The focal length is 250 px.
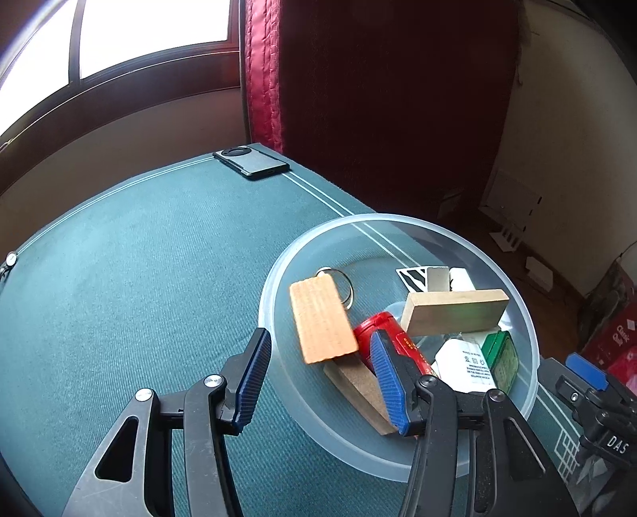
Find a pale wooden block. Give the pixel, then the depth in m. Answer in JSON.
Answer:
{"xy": [454, 310], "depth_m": 0.152}

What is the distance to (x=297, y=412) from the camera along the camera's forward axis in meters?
0.104

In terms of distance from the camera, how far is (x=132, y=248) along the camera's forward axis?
21.5 cm

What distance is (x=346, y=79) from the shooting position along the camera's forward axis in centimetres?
38.9

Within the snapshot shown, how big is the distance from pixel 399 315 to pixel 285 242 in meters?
0.129

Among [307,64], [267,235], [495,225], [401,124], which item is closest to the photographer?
[267,235]

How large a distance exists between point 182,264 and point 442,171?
3.241ft

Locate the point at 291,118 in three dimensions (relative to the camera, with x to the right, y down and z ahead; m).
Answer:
(-0.052, -0.282, 0.393)

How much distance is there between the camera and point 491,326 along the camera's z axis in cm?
16.1

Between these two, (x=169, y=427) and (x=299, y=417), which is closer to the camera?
(x=169, y=427)

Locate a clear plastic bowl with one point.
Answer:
[530,346]

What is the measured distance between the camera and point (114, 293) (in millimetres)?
172

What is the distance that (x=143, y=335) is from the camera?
151mm

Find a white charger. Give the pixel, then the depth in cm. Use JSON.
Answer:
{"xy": [464, 364], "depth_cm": 11.4}

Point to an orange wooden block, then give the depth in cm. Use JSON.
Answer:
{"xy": [321, 318], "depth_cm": 14.2}

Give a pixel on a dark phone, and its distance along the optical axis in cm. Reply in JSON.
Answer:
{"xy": [251, 162], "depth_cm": 36.9}

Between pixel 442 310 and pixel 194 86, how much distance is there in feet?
2.199

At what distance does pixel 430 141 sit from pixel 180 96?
0.761m

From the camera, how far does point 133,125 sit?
380mm

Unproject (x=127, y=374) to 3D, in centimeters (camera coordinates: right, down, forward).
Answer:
(-14.1, 7.7, 12.7)

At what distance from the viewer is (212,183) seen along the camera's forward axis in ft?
1.073

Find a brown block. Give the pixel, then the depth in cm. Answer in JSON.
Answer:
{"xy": [358, 388], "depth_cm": 12.1}

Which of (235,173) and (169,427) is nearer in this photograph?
(169,427)
